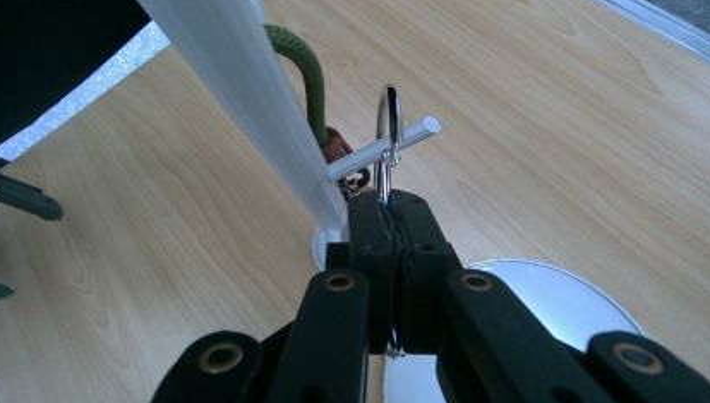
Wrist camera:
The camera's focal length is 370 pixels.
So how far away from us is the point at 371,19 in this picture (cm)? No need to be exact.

36cm.

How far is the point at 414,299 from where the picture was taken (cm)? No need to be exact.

8cm.

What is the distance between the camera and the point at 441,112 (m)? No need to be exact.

0.32m.

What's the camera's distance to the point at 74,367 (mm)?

293mm.

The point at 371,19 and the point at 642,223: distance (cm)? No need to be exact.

29cm.

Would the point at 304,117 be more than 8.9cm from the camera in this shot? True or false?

True.

